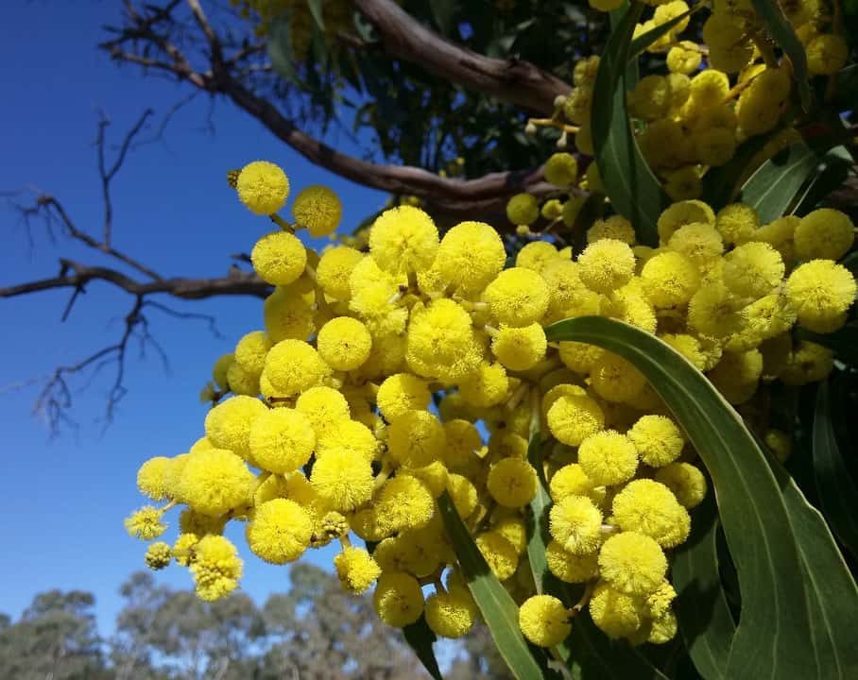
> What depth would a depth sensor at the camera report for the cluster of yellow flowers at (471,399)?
The depth is 13.8 cm.
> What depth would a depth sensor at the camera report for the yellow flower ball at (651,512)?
The depth is 12.8 cm.
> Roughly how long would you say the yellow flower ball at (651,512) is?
Around 1.0 cm, longest side.
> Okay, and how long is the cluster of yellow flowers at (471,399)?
Around 9.6 cm, longest side.
